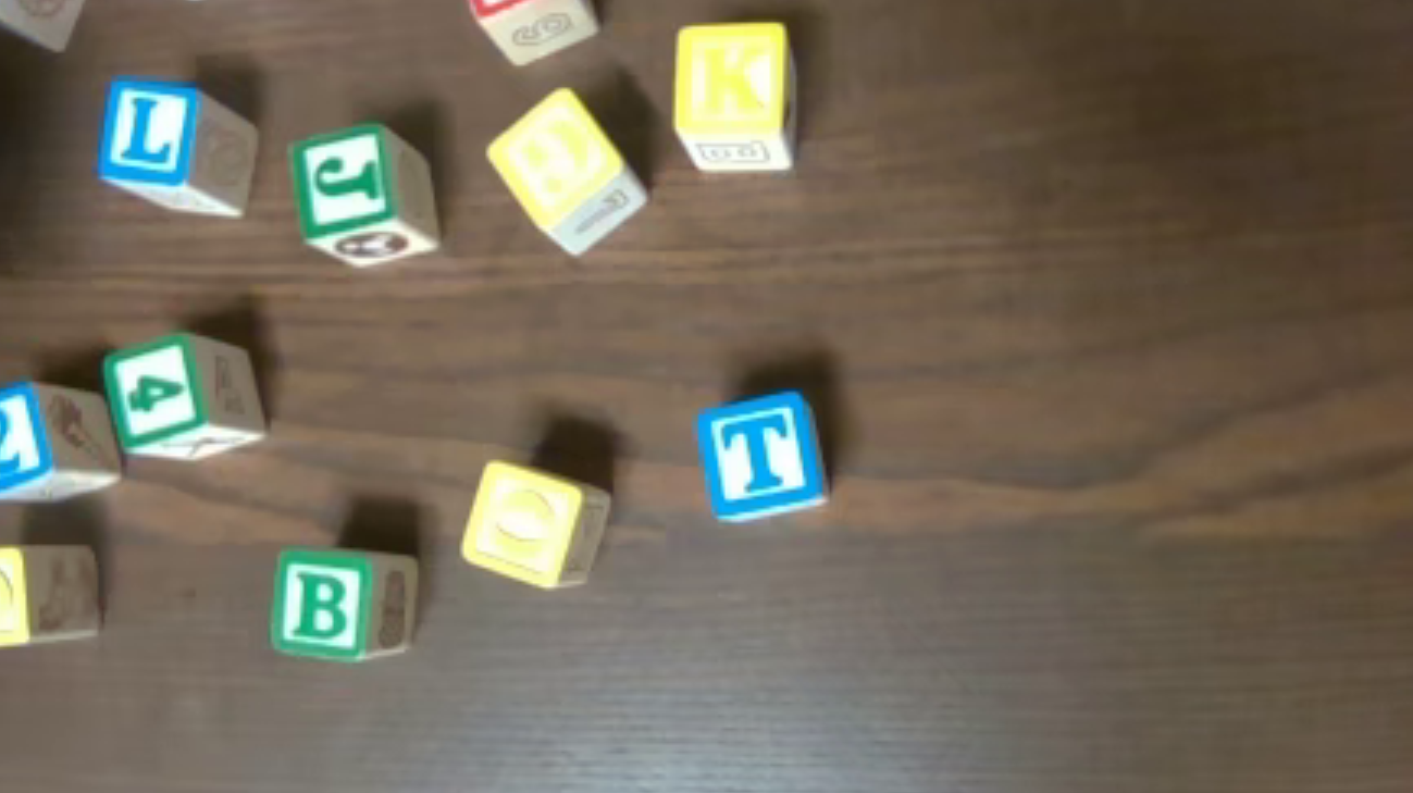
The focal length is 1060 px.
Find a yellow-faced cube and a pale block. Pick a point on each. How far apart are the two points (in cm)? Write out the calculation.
Yellow-faced cube: pixel (533, 527), depth ≈ 29.9 cm
Pale block: pixel (360, 171), depth ≈ 30.5 cm
Gap across the image ≈ 11.5 cm
Depth gap = 30.5 − 29.9 = 0.6 cm
Total distance = √(gap across the image² + depth gap²) = √(11.5² + 0.6²) = 11.5 cm
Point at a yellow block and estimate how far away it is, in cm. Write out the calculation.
Position in the image: (556, 161)
Opposite edges: (524, 119), (588, 202)
Size in the image = √((588 − 524)² + (202 − 119)²) = 105 px
Actual size ≈ 3.0 cm
Depth = focal length × actual size ÷ size in the image = 1060 × 3.0 ÷ 105 = 30.3 cm
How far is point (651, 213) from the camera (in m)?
0.324
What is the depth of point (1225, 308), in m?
0.300
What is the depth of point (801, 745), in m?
0.319
